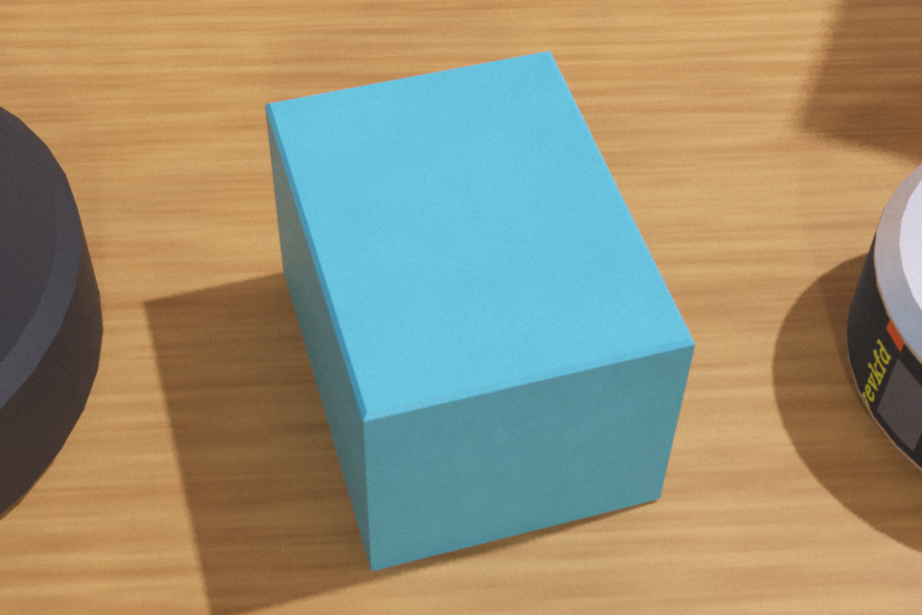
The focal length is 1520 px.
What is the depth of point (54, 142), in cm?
36.7
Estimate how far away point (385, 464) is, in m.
0.267
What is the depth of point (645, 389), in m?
0.273
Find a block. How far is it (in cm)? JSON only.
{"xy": [473, 307], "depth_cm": 26.9}
